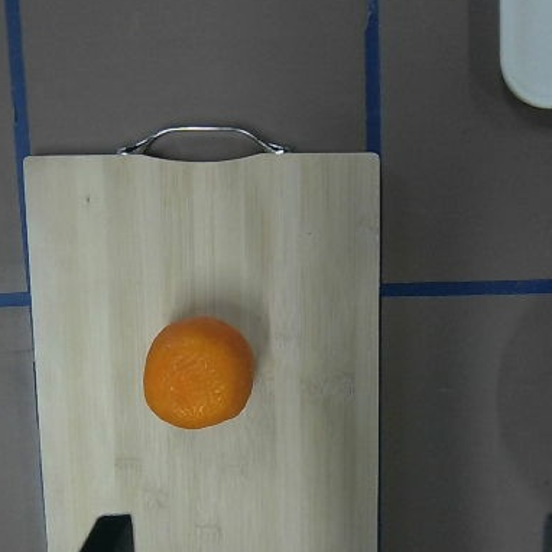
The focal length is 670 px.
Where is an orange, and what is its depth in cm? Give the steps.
Location: (200, 357)
Endpoints: (198, 317), (198, 428)
Apparent span = 428 − 317 = 111 px
Physical span ≈ 6.8 cm
Distance from the camera = focal length × physical span / apparent span = 670 × 6.8 / 111 = 41.0 cm
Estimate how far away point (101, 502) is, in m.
0.474
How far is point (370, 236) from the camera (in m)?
0.428
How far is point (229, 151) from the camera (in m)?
0.431
